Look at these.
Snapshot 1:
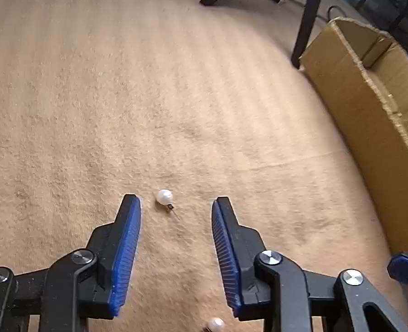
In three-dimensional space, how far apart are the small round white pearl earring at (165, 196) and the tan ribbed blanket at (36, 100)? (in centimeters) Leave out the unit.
10.3

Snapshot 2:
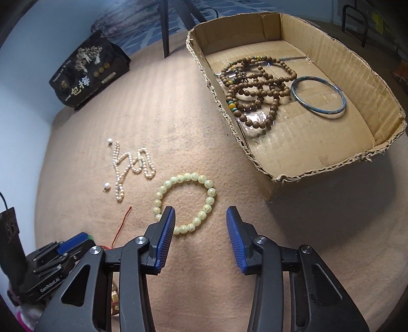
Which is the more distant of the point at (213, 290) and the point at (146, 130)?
point at (146, 130)

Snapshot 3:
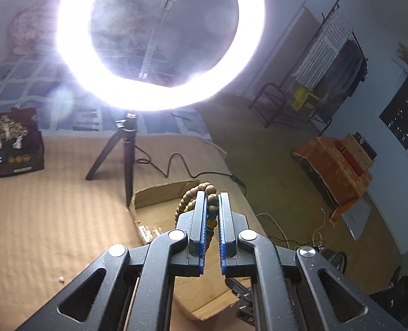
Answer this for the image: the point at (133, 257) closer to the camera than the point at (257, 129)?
yep

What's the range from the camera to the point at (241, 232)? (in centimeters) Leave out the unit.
8.3

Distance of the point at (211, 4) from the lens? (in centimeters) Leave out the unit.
16.7

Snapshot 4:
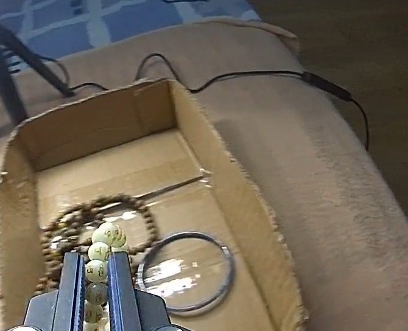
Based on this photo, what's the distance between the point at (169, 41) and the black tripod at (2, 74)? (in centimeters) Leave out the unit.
25.5

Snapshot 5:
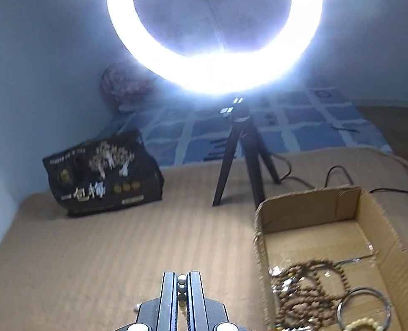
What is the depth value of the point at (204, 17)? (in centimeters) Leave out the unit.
28.1

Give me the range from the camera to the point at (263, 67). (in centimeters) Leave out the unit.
29.5

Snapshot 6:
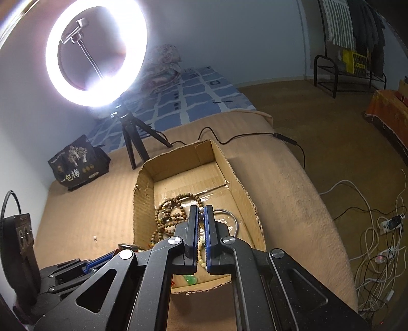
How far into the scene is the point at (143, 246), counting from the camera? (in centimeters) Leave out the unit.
21.4

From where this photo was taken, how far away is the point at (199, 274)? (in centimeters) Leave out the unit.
19.9

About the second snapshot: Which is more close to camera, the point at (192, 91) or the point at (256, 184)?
point at (256, 184)

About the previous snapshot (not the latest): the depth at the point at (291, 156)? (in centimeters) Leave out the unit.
53.4

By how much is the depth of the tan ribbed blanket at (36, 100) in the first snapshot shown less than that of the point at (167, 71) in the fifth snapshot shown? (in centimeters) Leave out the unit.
17.6

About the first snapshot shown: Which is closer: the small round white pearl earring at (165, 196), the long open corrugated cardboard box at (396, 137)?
small round white pearl earring

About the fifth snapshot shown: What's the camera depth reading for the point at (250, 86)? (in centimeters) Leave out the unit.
31.5

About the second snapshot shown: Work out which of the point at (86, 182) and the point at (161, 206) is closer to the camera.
point at (161, 206)

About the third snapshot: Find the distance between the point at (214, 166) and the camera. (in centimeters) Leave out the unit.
58.3

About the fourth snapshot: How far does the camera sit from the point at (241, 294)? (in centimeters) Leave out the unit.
25.9

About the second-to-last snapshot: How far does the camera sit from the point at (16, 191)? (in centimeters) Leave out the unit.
61.2

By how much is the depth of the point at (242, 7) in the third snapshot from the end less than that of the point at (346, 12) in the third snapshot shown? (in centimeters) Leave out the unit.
46.5

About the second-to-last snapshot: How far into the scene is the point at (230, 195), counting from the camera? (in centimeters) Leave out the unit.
47.3

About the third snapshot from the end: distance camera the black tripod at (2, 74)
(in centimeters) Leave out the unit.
31.7

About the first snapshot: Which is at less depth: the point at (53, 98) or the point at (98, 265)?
point at (98, 265)

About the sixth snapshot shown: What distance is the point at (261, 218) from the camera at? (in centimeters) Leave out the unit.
24.3

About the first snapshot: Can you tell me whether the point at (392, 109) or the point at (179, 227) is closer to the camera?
point at (179, 227)

